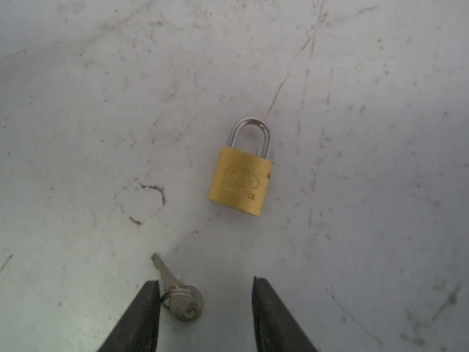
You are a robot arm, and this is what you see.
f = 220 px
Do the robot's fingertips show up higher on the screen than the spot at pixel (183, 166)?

No.

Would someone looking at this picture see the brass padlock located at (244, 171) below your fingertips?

No.

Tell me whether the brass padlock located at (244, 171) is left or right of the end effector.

Right.

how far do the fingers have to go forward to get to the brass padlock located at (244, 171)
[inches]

1.0 in.

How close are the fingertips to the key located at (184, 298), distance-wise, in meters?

0.013 m.

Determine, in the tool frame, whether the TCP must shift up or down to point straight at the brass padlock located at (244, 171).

Up.

